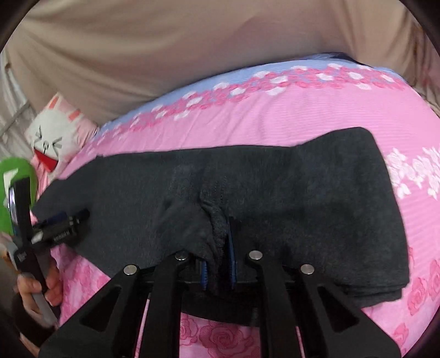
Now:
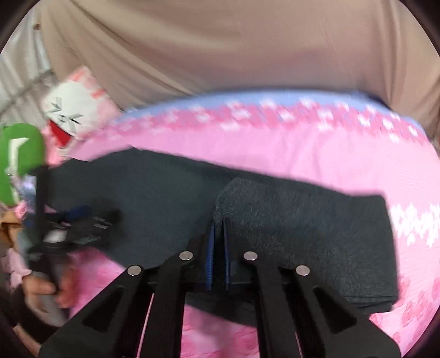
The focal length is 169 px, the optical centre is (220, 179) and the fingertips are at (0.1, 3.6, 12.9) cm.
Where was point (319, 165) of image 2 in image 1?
[264, 129]
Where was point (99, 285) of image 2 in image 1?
[83, 285]
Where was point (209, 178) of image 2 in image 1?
[158, 168]
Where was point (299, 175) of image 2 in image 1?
[240, 144]
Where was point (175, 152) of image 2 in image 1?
[132, 151]
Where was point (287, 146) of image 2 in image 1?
[231, 119]
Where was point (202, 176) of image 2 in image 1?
[154, 167]
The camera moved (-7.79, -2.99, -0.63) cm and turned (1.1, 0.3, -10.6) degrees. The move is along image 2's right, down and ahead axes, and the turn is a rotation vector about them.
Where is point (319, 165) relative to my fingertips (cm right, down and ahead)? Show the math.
In image 1: (264, 129)
Lens distortion: too large to triangulate
Estimated depth: about 21.8 cm
Right of the camera: about 14.6 cm
Down from the camera: about -2.2 cm
From the fingertips = (right, down, depth) - fingertips = (14.6, -2.2, 21.8) - (0.1, 3.6, 12.9) = (14.5, -5.8, 8.9) cm
Is that point where the fingertips would close? no
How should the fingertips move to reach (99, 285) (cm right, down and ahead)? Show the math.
In image 1: (83, 285)
Lens distortion: too large to triangulate
Estimated depth: about 14.1 cm
Right of the camera: about -15.6 cm
Down from the camera: about 13.5 cm
From the fingertips = (right, down, depth) - fingertips = (-15.6, 13.5, 14.1) - (0.1, 3.6, 12.9) = (-15.7, 9.9, 1.2) cm
Is that point where the fingertips would close? no
